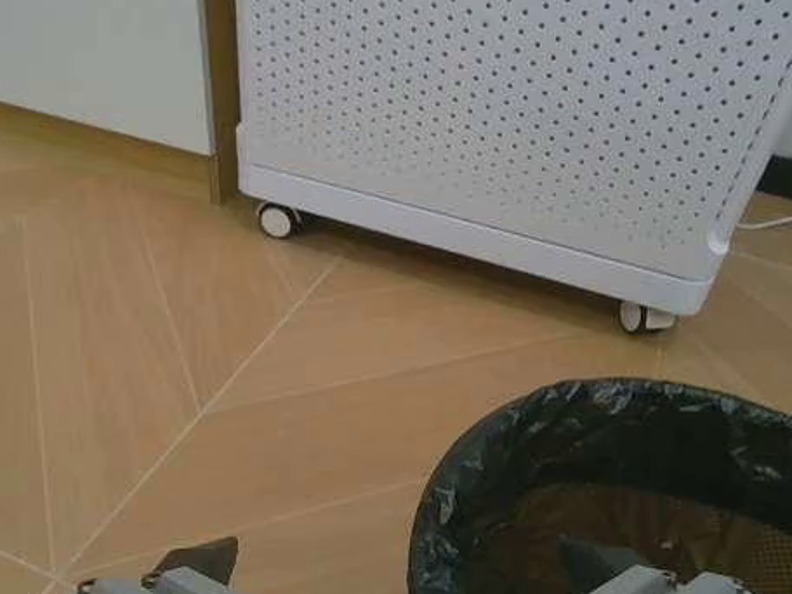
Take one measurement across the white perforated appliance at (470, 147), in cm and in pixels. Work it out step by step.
Real size ~ 56.4 cm
Opposite edges: (240, 147), (772, 147)
Apparent size = 772 - 240 = 532 px
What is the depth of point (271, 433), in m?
0.65
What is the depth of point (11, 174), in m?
0.98
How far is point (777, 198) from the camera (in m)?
1.08
